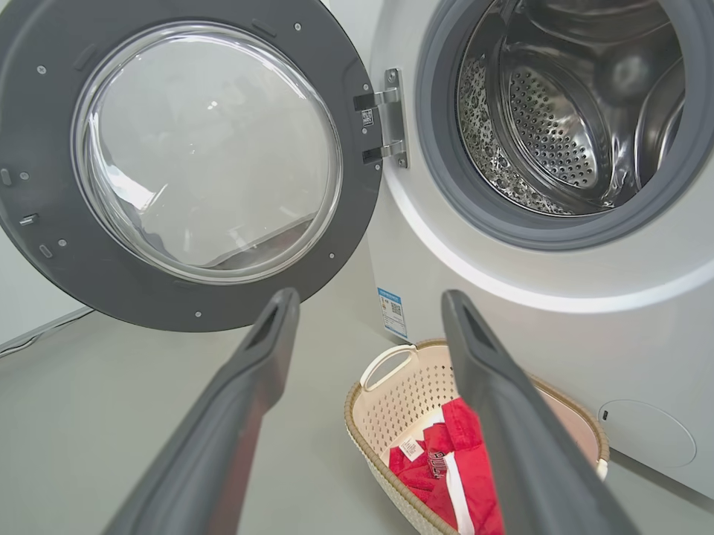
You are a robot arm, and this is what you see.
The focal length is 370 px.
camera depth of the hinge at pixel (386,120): 526 mm.
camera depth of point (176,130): 376 mm.
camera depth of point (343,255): 536 mm.
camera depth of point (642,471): 457 mm.
